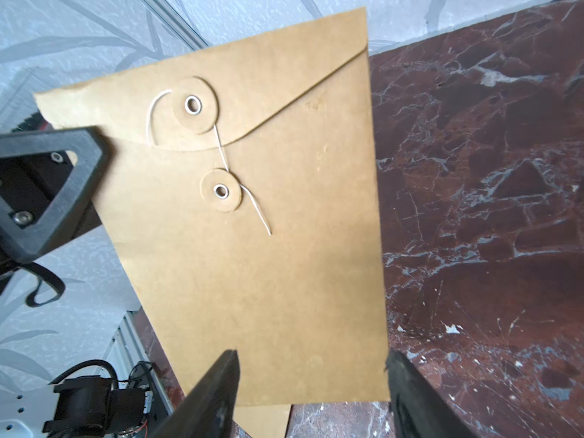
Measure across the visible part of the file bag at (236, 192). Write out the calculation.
Physical size ≈ 22.6 cm
Edges: (199, 50), (292, 404)
Size in pixels = √((292 − 199)² + (404 − 50)²) = 366 px
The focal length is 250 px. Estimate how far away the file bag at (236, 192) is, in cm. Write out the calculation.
Distance from the camera = focal length × physical size ÷ size in pixels = 250 × 22.6 ÷ 366 = 15.4 cm
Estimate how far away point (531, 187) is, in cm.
24.8
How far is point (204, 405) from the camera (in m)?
0.069
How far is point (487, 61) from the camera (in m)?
0.329
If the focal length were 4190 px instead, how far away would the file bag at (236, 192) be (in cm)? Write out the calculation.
Distance from the camera = focal length × physical size ÷ size in pixels = 4190 × 22.6 ÷ 366 = 258.7 cm
